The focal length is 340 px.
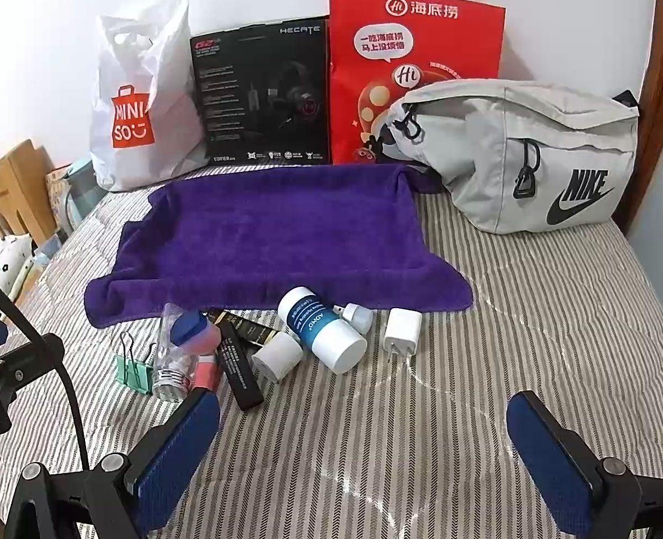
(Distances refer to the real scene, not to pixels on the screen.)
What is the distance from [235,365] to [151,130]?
40.1cm

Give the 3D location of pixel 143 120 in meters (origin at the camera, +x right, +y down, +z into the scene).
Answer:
(-0.291, -0.230, 0.422)

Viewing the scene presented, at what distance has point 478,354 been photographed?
262 mm

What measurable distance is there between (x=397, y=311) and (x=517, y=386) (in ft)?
0.396

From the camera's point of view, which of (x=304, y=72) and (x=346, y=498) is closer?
(x=346, y=498)

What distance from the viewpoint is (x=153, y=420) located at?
0.233m

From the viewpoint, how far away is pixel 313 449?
215mm

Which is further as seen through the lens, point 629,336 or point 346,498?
point 629,336

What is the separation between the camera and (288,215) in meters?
0.415

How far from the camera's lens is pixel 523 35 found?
0.383 metres

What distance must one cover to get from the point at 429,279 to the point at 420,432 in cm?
13.1

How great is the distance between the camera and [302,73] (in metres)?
0.422

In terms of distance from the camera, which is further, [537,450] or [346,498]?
[346,498]

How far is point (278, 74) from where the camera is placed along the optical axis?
16.79 inches

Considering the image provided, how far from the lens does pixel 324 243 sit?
372 millimetres

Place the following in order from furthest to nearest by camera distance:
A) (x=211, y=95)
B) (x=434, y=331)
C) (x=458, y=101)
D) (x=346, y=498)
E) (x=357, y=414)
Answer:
(x=211, y=95)
(x=458, y=101)
(x=434, y=331)
(x=357, y=414)
(x=346, y=498)

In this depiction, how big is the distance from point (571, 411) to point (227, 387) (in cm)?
29.0

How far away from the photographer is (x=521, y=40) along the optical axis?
389 mm

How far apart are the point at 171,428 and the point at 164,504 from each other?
0.074ft

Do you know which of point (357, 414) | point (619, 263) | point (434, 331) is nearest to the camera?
point (357, 414)

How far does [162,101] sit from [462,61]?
428mm

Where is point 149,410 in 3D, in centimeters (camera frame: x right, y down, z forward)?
(-15.9, 11.6, 24.1)

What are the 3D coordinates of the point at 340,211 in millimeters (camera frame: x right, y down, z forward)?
(11, -72, 413)
